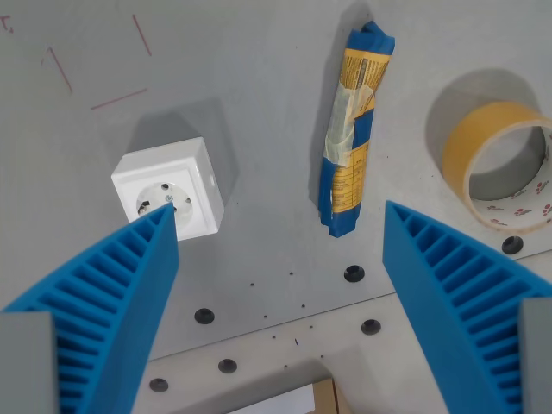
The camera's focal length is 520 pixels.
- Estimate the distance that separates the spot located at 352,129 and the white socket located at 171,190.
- About 5.4 inches.
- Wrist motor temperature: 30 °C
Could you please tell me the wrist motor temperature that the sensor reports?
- It is 30 °C.
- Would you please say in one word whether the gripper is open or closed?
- Open
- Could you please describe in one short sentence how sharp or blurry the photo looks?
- The photo looks mostly sharp and clear.
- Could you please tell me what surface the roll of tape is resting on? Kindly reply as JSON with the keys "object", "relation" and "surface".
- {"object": "roll of tape", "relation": "on", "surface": "grey table"}
